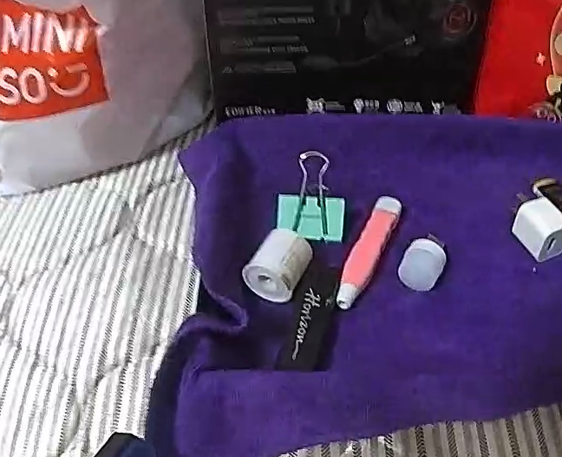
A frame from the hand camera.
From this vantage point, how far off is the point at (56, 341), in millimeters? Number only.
300
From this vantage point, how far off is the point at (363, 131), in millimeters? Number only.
369
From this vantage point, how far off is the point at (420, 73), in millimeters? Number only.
391
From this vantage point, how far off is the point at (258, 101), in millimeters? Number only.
416
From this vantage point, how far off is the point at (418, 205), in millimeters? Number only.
347
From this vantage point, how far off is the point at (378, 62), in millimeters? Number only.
386
